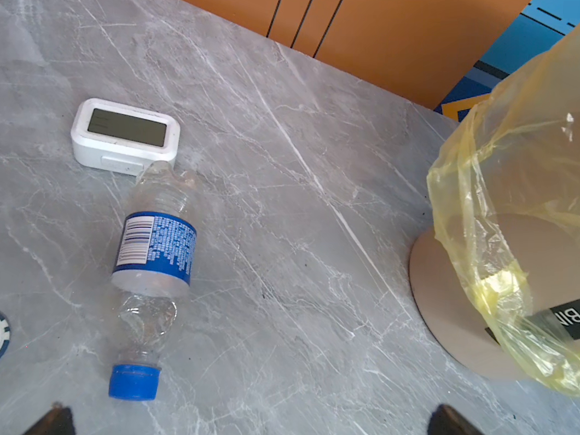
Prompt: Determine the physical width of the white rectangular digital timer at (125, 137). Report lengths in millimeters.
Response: I'd estimate 59 millimeters.

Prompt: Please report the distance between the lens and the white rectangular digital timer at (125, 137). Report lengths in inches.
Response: Close to 12.7 inches.

